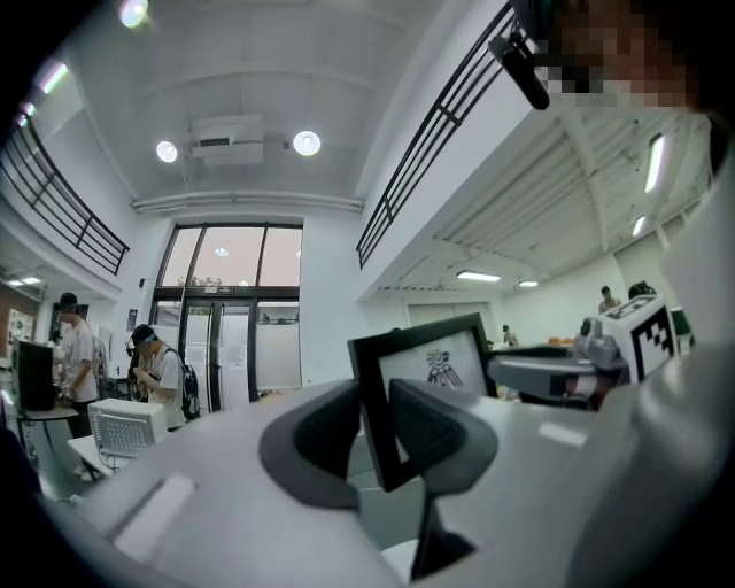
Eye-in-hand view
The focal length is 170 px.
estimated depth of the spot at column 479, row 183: 1.09 m
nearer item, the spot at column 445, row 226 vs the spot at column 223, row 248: the spot at column 445, row 226
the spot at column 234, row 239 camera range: 3.40 m
